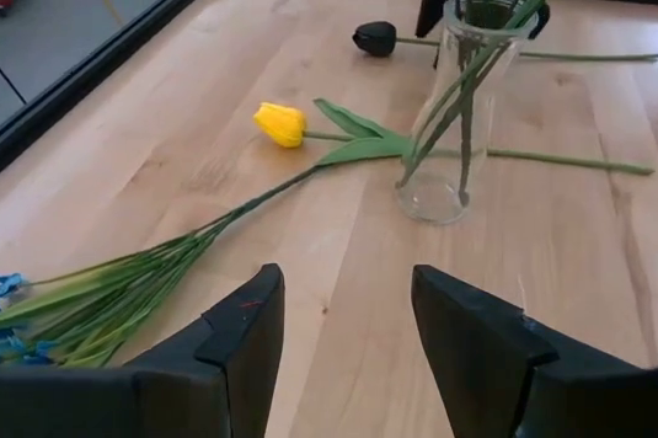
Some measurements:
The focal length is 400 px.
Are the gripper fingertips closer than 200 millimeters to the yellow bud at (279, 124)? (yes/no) no
